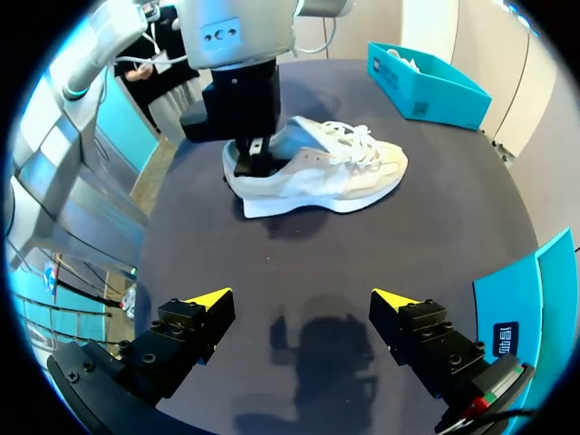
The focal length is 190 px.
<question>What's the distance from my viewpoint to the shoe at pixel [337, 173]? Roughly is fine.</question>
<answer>10 inches.</answer>
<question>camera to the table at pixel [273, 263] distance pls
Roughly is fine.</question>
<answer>11 inches.</answer>
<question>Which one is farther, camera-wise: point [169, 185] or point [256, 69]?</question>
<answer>Point [169, 185].</answer>
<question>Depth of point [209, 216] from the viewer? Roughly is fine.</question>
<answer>13 inches.</answer>
